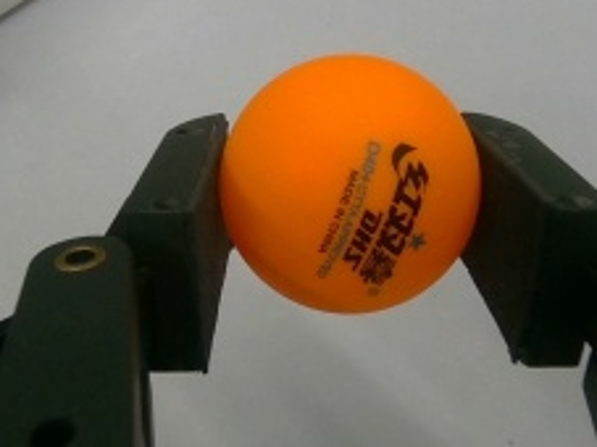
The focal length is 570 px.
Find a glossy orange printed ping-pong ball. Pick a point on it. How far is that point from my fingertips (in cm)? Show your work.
Where the fingertips would meet: at (346, 217), depth: about 11.2 cm
Glossy orange printed ping-pong ball: at (351, 172), depth: about 8.2 cm
Forward = object depth - fingertip depth = 8.2 - 11.2 = -3.0 cm
Right of the fingertips: about -0.2 cm
Down from the fingertips: about -0.9 cm
Distance = sqrt(forward^2 + right^2 + down^2) = sqrt((-3.0)^2 + (-0.2)^2 + (-0.9)^2) = 3.1 cm
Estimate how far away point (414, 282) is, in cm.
8.8
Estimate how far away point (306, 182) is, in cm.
8.3
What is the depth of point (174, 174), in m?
0.087
